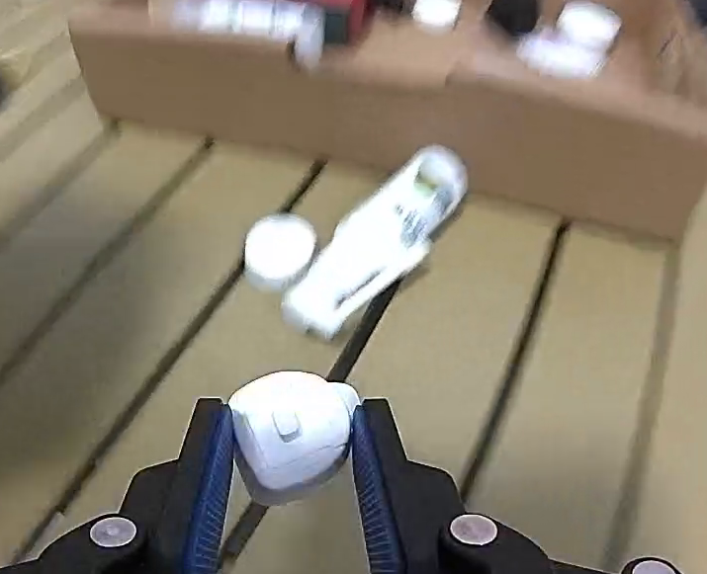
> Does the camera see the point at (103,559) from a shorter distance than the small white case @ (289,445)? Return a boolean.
true
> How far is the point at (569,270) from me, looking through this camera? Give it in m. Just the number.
0.254
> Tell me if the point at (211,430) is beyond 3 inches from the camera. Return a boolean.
true
